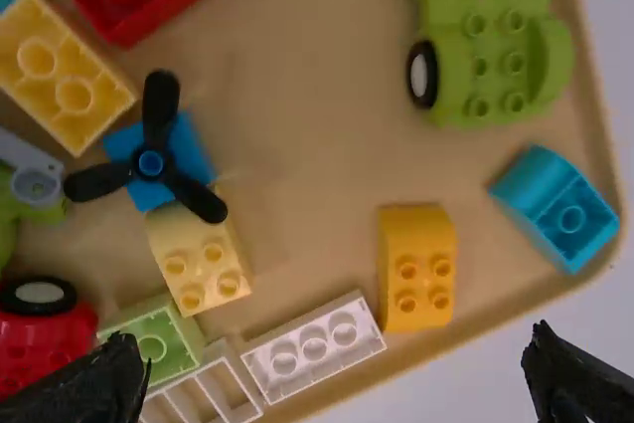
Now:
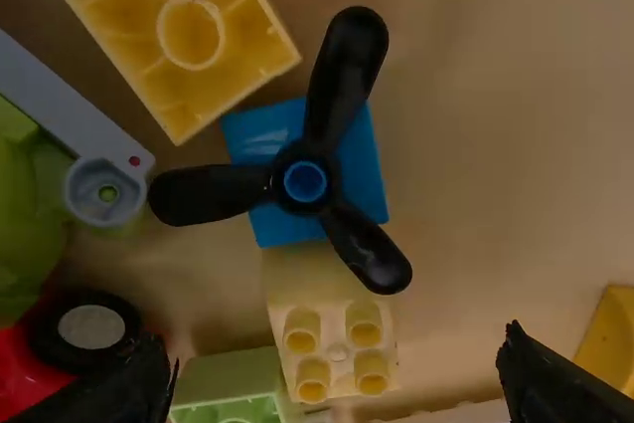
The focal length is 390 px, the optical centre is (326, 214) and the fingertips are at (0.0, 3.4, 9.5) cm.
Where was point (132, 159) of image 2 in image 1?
[50, 166]
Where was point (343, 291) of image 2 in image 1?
[197, 232]
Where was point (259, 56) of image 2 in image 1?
[115, 101]
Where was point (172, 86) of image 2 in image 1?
[69, 125]
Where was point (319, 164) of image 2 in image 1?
[156, 151]
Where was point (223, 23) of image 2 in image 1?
[92, 87]
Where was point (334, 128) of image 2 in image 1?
[161, 131]
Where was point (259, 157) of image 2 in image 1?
[126, 156]
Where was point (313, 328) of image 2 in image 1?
[182, 258]
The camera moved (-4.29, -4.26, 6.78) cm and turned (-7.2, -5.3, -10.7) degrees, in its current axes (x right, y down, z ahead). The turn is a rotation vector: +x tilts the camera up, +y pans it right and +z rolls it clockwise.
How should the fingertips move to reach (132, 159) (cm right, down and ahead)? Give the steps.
Match in image 1: (50, 166)
Lens distortion: small
Corrected for the turn = (50, 166) rotated by (7.2, 5.3, 10.7) degrees = (111, 73)
Shift in y = 73 − 159 = -86 px
Pixels from centre = 73 − 214 = -141 px
Depth = (focal length × move down − pixels from centre × move ahead) / shift = (390 × (-4.26) − (-141) × 6.78) / (-86) = (-1661.4 − (-955.98)) / (-86) = -705.42 / (-86) = 8.2 cm
Right of the camera = (x − centre x) × depth / focal length = (132 − 326) × 8.2 / 390 = -4.1 cm
Down from the camera = (y − centre y) × depth / focal length = (159 − 214) × 8.2 / 390 = -1.2 cm
From the fingertips = (right, down, depth) − fingertips = (-4.1, -1.2, 8.2) − (0.0, 3.4, 9.5) = (-4.1, -4.6, -1.3) cm
Would the fingertips close on that exact spot? no
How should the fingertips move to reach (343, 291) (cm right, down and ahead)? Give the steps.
Match in image 1: (197, 232)
Lens distortion: small
Corrected for the turn = (197, 232) rotated by (7.2, 5.3, 10.7) degrees = (239, 163)
Shift in y = 163 − 291 = -128 px
Pixels from centre = 163 − 214 = -51 px
Depth = (focal length × move down − pixels from centre × move ahead) / shift = (390 × (-4.26) − (-51) × 6.78) / (-128) = (-1661.4 − (-345.78)) / (-128) = -1315.62 / (-128) = 10.3 cm
Right of the camera = (x − centre x) × depth / focal length = (343 − 326) × 10.3 / 390 = 0.4 cm
Down from the camera = (y − centre y) × depth / focal length = (291 − 214) × 10.3 / 390 = 2.0 cm
From the fingertips = (right, down, depth) − fingertips = (0.4, 2.0, 10.3) − (0.0, 3.4, 9.5) = (0.4, -1.4, 0.8) cm
Would the fingertips close on that exact spot? maybe
